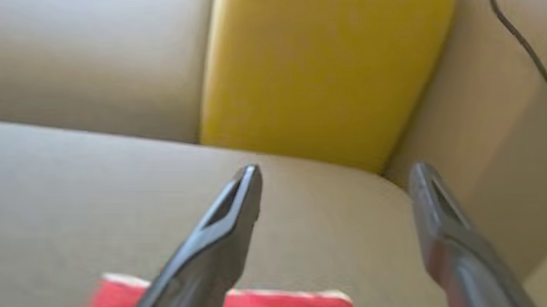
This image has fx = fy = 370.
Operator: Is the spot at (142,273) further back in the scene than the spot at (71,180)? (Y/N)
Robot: N.
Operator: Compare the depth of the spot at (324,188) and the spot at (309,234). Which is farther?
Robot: The spot at (324,188).
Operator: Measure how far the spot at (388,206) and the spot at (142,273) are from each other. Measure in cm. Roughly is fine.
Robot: 27cm.
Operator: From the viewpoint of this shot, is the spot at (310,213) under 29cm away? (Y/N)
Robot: N.
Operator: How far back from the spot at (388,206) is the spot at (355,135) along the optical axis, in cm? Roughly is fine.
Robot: 11cm.
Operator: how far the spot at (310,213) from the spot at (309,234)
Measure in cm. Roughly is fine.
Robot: 3cm.
